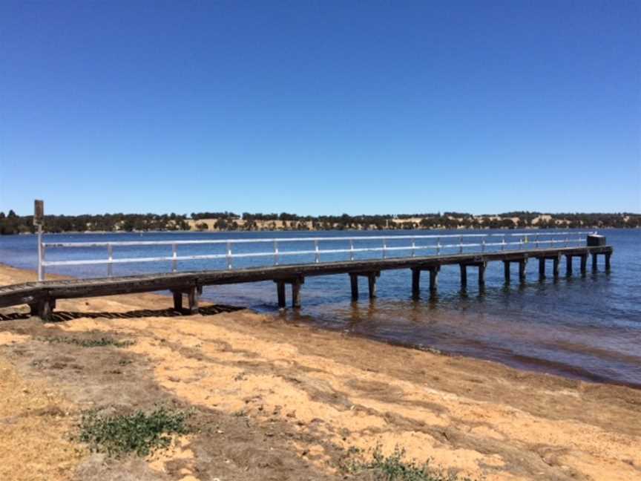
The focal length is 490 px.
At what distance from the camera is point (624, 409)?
28.5 feet

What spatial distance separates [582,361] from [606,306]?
12645 mm

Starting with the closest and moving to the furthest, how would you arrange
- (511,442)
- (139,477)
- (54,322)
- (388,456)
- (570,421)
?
(139,477) → (388,456) → (511,442) → (570,421) → (54,322)

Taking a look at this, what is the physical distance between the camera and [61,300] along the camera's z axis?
15.3 metres

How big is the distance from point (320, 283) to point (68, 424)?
24726mm

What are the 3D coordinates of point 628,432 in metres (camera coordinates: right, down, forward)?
(4.60, 2.87, 7.34)

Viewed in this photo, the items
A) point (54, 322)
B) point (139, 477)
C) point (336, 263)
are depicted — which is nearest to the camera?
point (139, 477)

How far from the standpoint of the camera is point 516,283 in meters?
32.0

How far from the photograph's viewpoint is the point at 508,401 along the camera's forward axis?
8297 millimetres

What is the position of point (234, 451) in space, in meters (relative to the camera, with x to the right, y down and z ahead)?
(-0.86, 2.10, 4.88)

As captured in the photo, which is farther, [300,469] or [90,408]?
[90,408]

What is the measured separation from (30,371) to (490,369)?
29.5 feet

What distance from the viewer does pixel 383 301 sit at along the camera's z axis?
2284 cm

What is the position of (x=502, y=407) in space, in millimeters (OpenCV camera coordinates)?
(2859, 2626, 7691)

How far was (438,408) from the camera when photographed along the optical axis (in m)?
7.21

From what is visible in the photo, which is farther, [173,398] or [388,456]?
[173,398]

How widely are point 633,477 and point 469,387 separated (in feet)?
12.2

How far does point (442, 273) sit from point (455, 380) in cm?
3099

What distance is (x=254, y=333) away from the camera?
1296 centimetres

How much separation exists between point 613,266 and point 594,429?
4640 cm

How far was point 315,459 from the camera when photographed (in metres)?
4.89

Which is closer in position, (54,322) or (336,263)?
(54,322)

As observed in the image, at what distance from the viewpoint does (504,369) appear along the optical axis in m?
11.2
